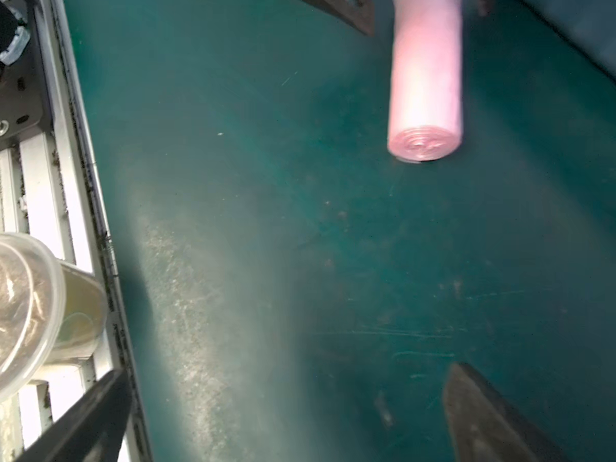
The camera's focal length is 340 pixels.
Operator: In the wrist view, how should the gripper be shifted to sit in line with the pink roll @ column 425, row 88?
Robot: 8.9 cm right, 5.1 cm up.
Operator: How far ahead of the fingertips, in the direction they point, is the pink roll @ column 425, row 88?
Robot: 15.9 cm.
